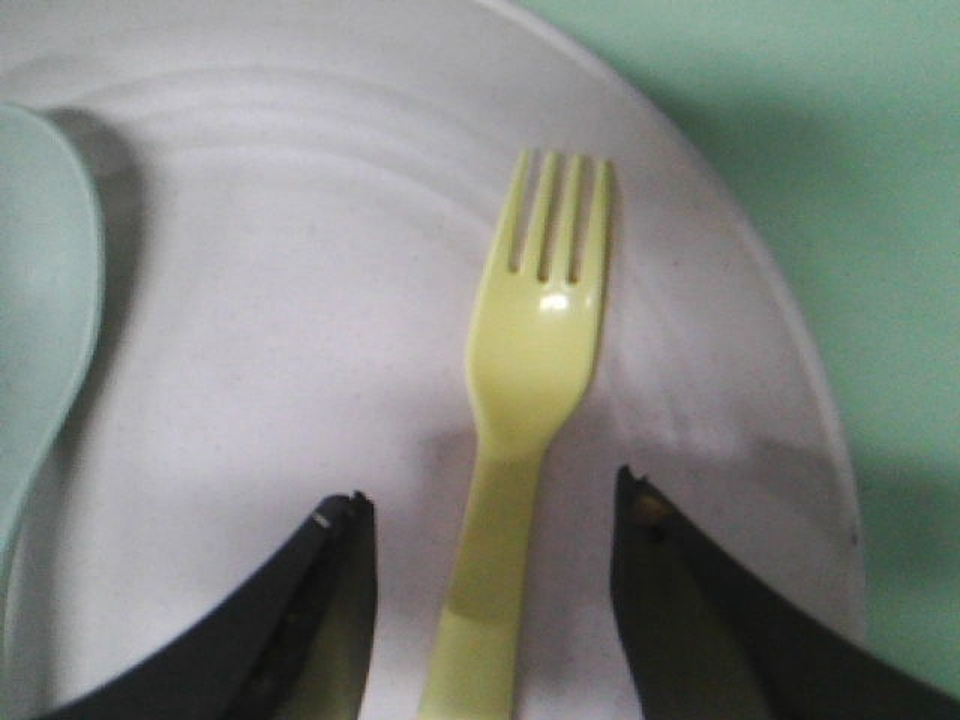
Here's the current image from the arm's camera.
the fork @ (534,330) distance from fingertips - 4.6 cm
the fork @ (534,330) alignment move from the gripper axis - 0.9 cm to the right / 2.2 cm up
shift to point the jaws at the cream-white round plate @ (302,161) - 4.0 cm to the left / 5.1 cm up
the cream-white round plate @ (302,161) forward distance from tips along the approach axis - 6.4 cm
